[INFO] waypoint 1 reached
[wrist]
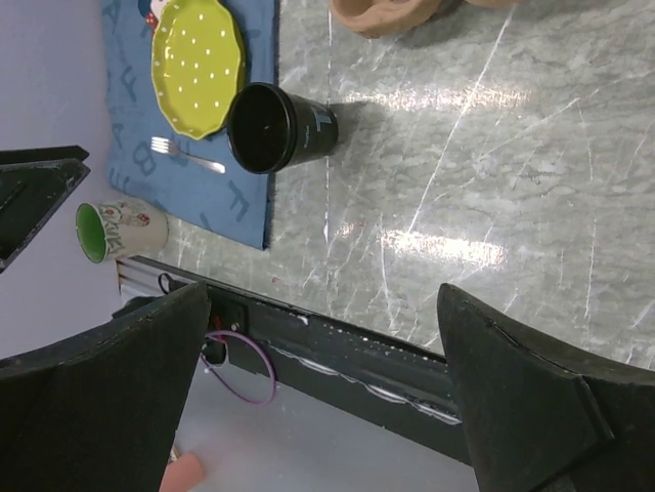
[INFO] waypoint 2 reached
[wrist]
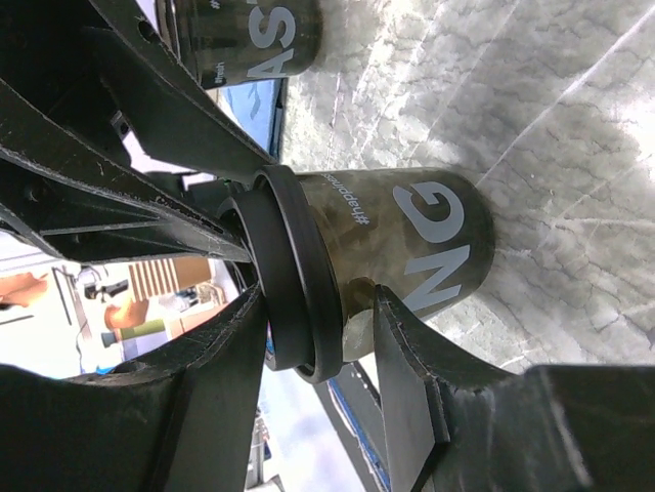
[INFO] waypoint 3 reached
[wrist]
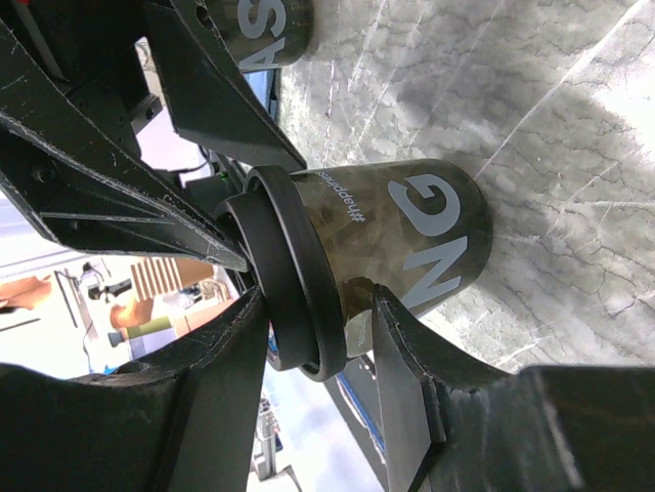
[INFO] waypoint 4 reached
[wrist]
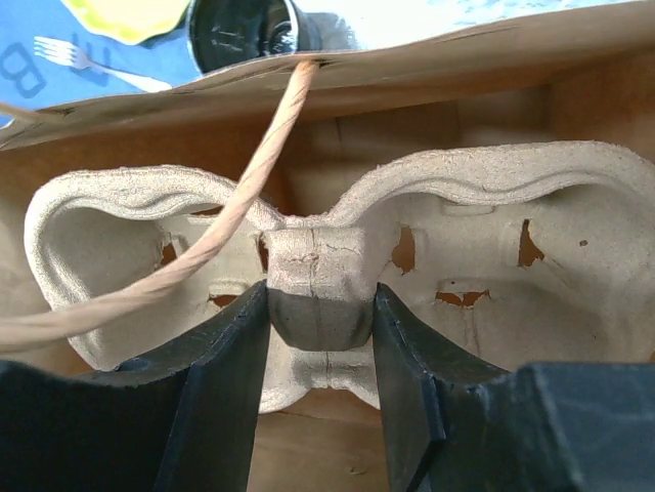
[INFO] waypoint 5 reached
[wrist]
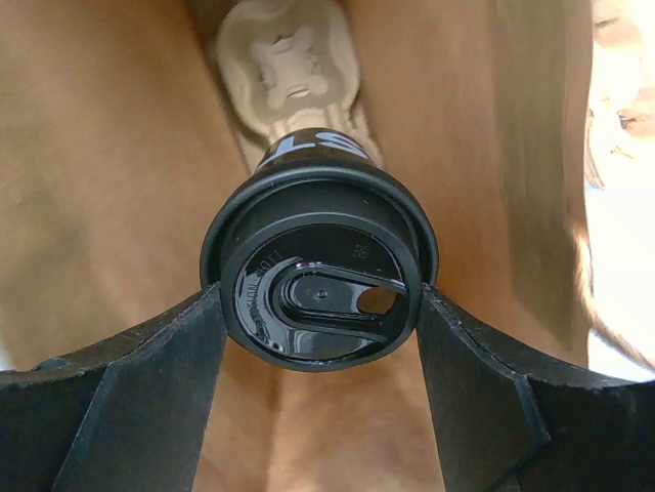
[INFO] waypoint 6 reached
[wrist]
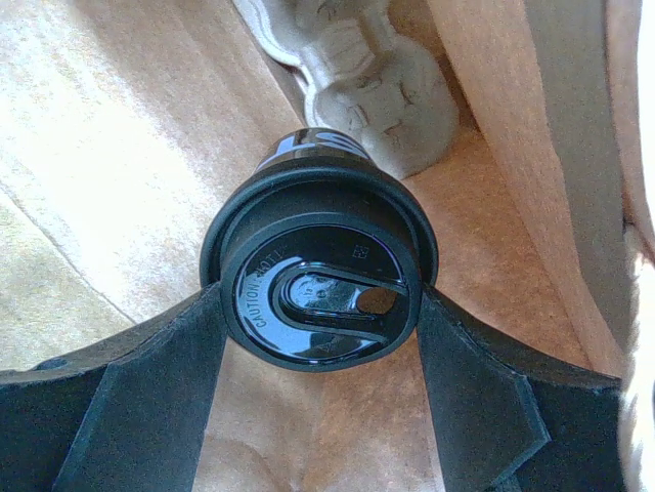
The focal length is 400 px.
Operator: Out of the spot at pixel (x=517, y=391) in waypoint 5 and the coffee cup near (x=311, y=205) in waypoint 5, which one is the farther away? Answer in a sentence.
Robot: That's the coffee cup near (x=311, y=205) in waypoint 5.
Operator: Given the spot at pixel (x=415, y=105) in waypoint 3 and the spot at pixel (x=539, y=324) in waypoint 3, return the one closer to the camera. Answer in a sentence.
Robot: The spot at pixel (x=539, y=324) in waypoint 3 is closer.
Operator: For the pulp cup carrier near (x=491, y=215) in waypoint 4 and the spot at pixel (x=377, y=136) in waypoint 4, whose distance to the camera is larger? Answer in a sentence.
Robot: I think the spot at pixel (x=377, y=136) in waypoint 4.
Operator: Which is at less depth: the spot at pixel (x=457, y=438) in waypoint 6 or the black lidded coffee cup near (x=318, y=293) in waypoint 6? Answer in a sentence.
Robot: That's the spot at pixel (x=457, y=438) in waypoint 6.
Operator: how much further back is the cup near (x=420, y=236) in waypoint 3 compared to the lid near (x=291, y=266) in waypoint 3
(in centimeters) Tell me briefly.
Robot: Close to 2 centimeters.
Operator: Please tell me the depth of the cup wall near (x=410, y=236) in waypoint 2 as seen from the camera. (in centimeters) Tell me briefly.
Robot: Approximately 14 centimeters.
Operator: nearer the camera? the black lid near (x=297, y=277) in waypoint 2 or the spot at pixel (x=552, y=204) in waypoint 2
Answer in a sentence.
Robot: The black lid near (x=297, y=277) in waypoint 2 is nearer.
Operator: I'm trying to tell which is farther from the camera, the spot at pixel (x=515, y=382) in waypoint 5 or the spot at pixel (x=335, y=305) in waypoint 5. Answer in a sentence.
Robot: The spot at pixel (x=335, y=305) in waypoint 5 sits farther back.
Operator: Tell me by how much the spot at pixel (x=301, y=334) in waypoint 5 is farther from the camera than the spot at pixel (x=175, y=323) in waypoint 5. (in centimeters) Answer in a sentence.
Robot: That's about 4 centimeters.
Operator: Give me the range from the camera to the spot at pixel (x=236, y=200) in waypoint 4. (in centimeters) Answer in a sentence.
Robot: The camera is 11 centimeters from the spot at pixel (x=236, y=200) in waypoint 4.
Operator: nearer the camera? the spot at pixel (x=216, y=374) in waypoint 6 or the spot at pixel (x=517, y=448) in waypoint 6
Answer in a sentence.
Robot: Pretty sure it's the spot at pixel (x=517, y=448) in waypoint 6.
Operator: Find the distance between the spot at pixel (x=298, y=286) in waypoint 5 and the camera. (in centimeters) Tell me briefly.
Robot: Depth: 14 centimeters.
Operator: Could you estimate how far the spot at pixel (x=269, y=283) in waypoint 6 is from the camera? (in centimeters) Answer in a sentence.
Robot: Its depth is about 13 centimeters.
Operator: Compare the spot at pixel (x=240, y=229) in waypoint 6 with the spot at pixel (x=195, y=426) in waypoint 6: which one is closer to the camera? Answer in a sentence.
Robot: The nearer one is the spot at pixel (x=195, y=426) in waypoint 6.
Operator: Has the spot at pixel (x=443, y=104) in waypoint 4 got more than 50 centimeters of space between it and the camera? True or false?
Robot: false
